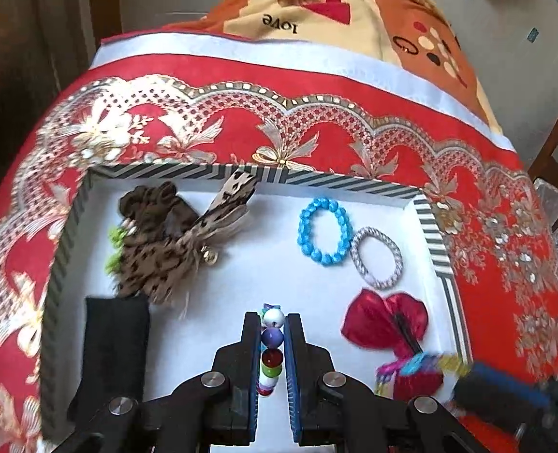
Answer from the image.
the surface at column 242, row 305 range from camera (cm): 22.4
the surface at column 127, row 44 range from camera (cm): 32.0
the surface at column 310, row 366 range from camera (cm): 8.4
